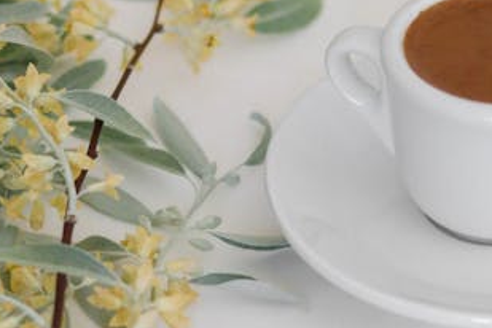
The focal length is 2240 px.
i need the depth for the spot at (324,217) 61.0 centimetres
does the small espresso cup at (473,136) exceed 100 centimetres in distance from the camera no
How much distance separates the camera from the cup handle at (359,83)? 62.1 centimetres
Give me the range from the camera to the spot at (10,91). 59.3 centimetres
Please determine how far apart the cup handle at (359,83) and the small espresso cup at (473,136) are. 5.0 centimetres
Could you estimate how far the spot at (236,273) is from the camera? 61.2 centimetres
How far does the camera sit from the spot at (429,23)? 61.3 centimetres
